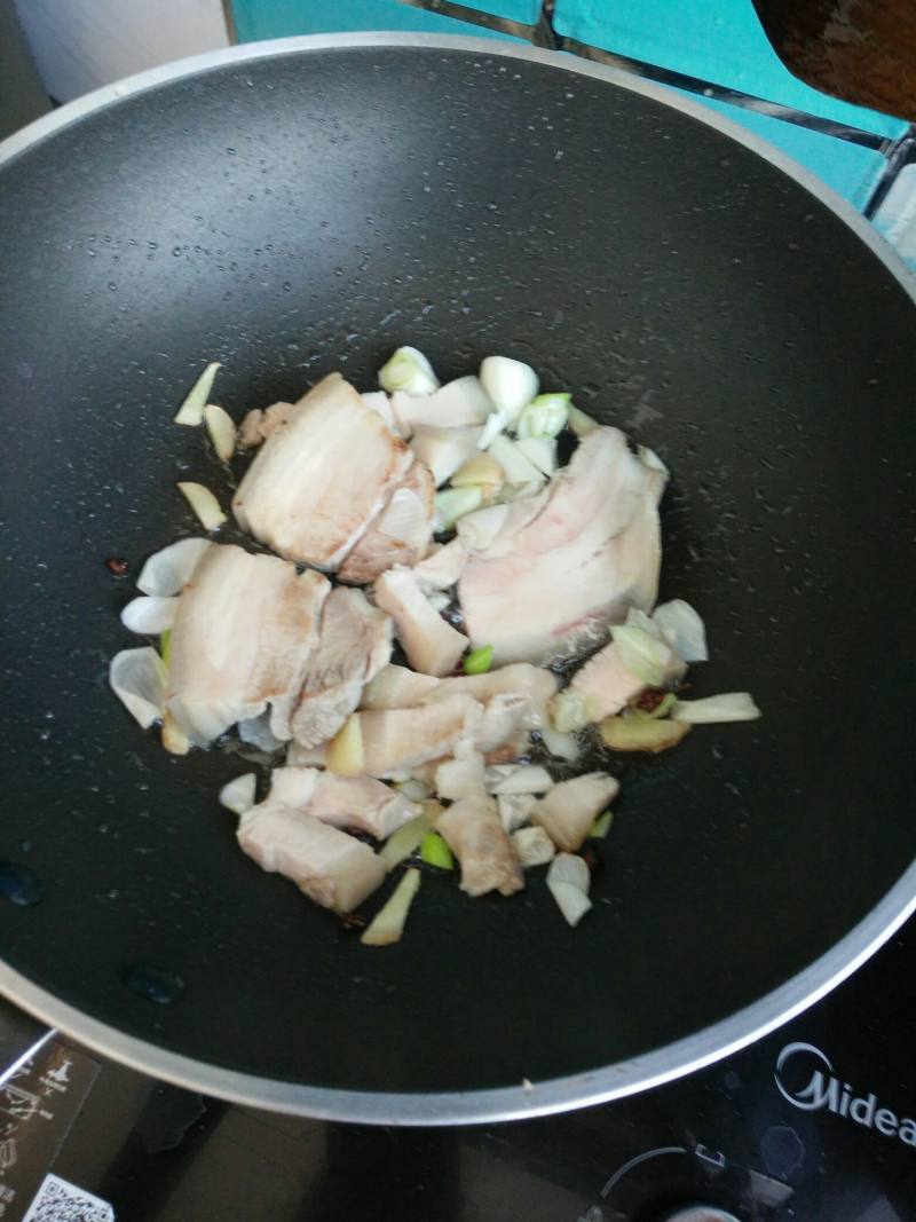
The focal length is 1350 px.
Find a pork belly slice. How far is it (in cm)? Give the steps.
Pixel: (568, 558)
Edges: (495, 660), (644, 467)
Apparent span = √((644 − 495)² + (660 − 467)²) = 244 px
True span ≈ 7.0 cm
Depth = focal length × true span ÷ apparent span = 1350 × 7.0 ÷ 244 = 38.7 cm
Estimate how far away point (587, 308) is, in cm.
40.8
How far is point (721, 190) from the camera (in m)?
0.38
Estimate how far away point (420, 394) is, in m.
0.41
